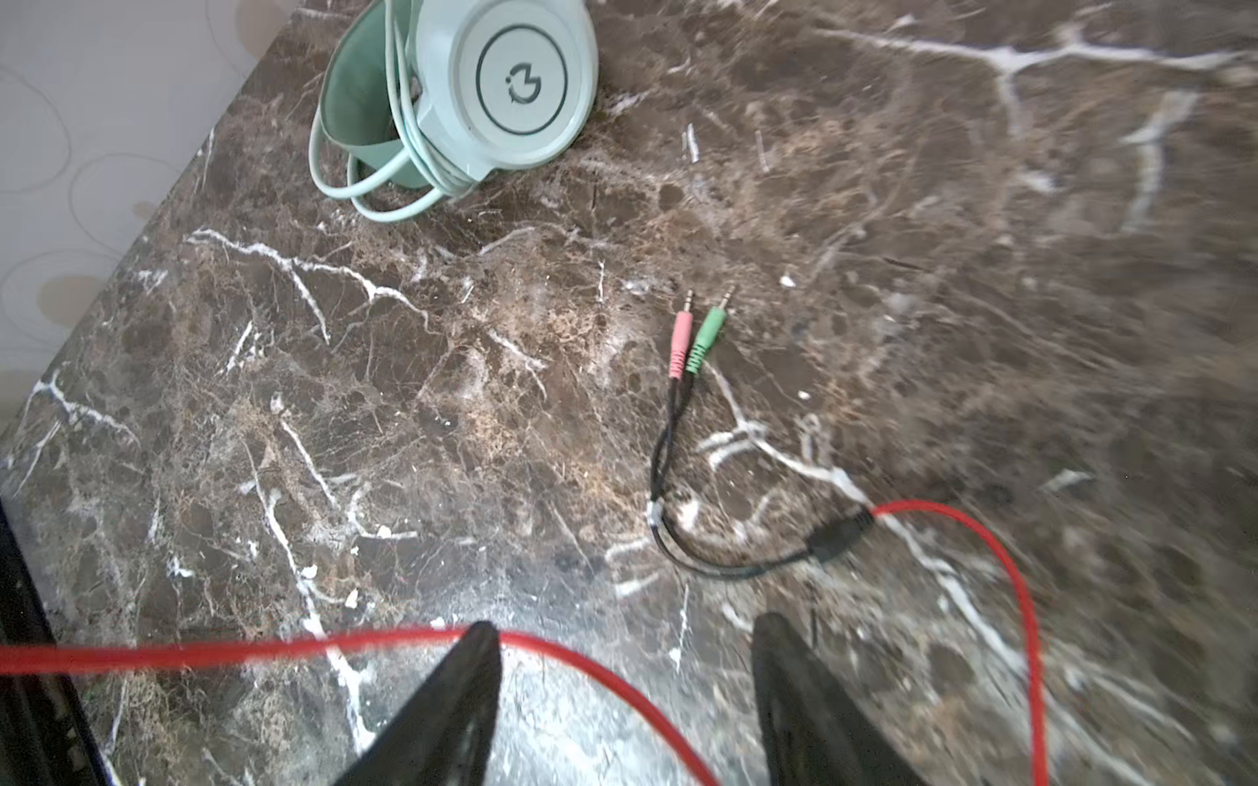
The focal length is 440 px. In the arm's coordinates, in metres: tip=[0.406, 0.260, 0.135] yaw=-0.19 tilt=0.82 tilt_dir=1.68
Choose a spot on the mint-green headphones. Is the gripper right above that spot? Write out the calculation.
Mint-green headphones: at (477, 89)
Going straight down, the gripper lands at: (703, 584)
Error right in the image ≈ -0.096 m
Error up in the image ≈ 0.233 m
Image right, in the arm's axes = (cos(yaw), sin(yaw)) = (cos(-0.19), sin(-0.19)) = (0.982, -0.189)
Image up, in the arm's axes = (-sin(yaw), cos(yaw)) = (0.189, 0.982)
Move = error right × image right + error up × image up = -0.096 × (0.982, -0.189) + 0.233 × (0.189, 0.982) = (-0.050, 0.247) m
Target = tip + move = (0.406, 0.260) + (-0.050, 0.247) = (0.356, 0.507) m
Distance to move = √((-0.050)² + 0.247²) = 0.252 m
Lined up (within 0.02 m)? 0.252 ≥ 0.02, so no
